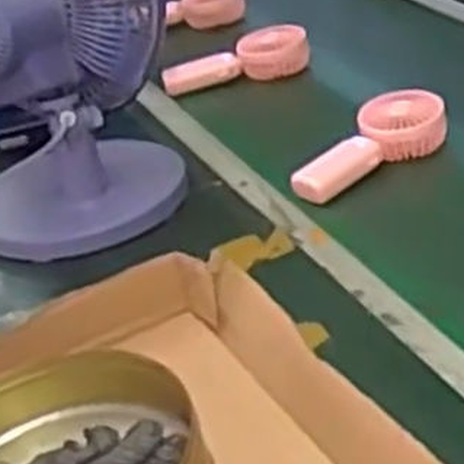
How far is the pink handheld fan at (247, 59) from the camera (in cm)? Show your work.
Opposite edges: (161, 75), (309, 46)
Actual size ~ 19.6 cm
Size in pixels = sqrt((309 - 161)**2 + (75 - 46)**2) = 151 px
Focal length ~ 1050 px
Distance = focal length * actual size / size in pixels = 1050 * 19.6 / 151 = 136.3 cm
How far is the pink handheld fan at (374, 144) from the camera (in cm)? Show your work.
Opposite edges: (289, 180), (445, 106)
Actual size ~ 17.4 cm
Size in pixels = sqrt((445 - 289)**2 + (180 - 106)**2) = 173 px
Distance = focal length * actual size / size in pixels = 1050 * 17.4 / 173 = 105.6 cm
